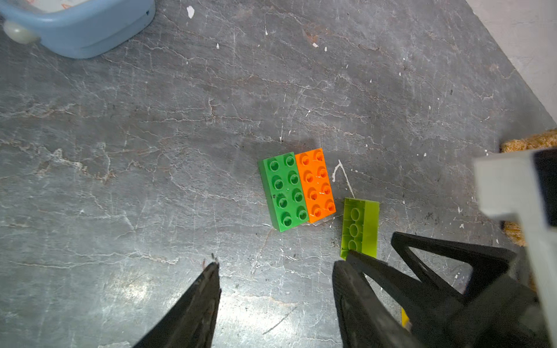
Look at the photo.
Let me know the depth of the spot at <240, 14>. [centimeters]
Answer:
19.2cm
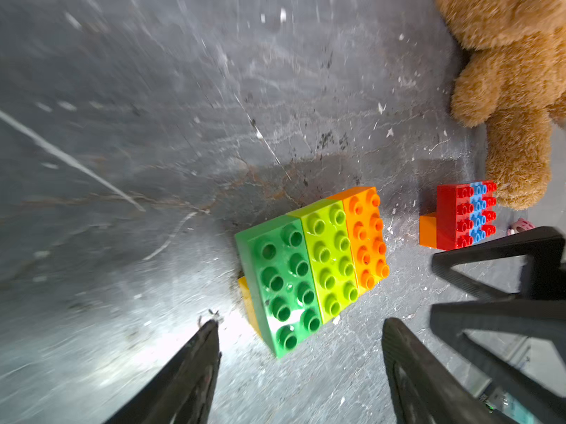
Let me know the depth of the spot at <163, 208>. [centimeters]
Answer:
13.2cm
